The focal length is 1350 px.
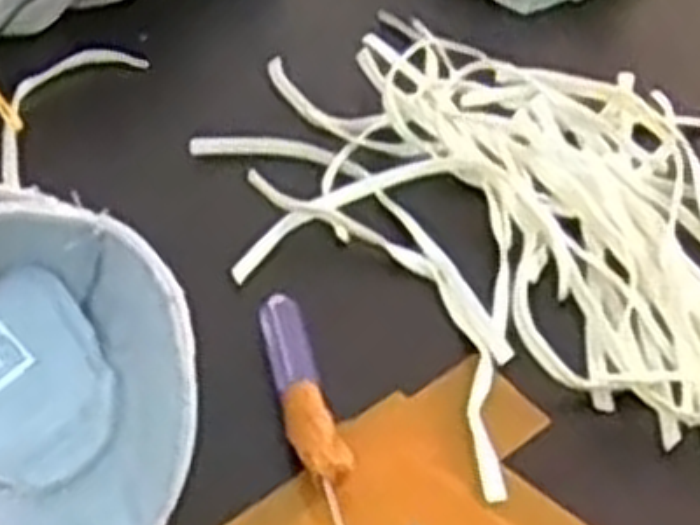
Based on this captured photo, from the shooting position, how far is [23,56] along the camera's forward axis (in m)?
0.71

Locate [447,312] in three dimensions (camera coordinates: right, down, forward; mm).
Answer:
(38, 19, 532)

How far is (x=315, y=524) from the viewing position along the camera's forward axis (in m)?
0.44

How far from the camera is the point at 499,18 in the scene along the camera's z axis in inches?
29.11

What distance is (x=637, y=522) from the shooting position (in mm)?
453

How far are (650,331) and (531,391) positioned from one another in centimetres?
5.5

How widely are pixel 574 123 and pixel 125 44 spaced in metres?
0.24

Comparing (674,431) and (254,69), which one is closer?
(674,431)

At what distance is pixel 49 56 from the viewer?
71.4 cm

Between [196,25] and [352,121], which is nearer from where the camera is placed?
[352,121]

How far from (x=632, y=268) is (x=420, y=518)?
154 millimetres

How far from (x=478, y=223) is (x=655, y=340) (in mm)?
91

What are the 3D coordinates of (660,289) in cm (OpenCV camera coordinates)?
(12.2, 1.0, 53.5)

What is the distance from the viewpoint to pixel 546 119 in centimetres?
60.3

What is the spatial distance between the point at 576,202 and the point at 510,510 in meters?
0.17

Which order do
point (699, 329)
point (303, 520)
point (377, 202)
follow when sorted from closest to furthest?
point (303, 520) < point (699, 329) < point (377, 202)

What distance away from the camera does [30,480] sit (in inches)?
16.94

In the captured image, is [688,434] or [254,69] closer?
[688,434]

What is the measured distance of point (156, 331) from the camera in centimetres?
44.2

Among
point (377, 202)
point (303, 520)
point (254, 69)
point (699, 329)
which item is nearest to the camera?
point (303, 520)

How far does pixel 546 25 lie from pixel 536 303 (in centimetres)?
25.4

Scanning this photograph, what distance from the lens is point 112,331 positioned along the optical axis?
1.496 ft

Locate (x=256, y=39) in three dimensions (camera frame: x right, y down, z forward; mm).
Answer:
(-49, -116, 696)
